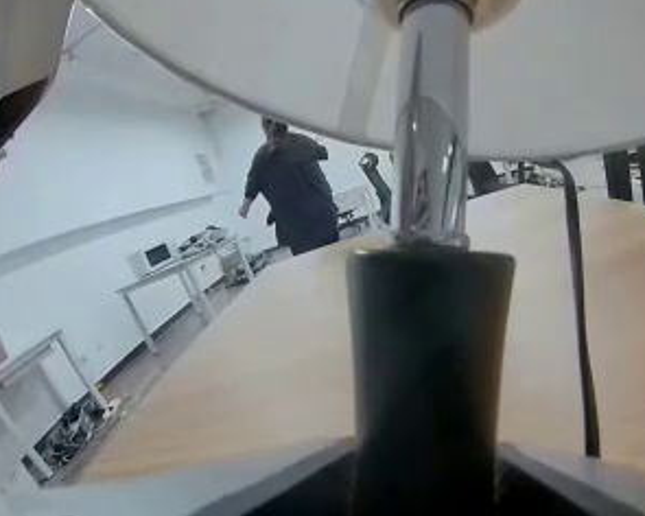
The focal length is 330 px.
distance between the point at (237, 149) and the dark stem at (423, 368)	252.6 inches
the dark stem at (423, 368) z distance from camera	2.7 inches
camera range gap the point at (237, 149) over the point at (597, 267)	224.5 inches
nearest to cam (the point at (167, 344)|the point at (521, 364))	the point at (521, 364)
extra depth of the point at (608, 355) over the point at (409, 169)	3.7 inches
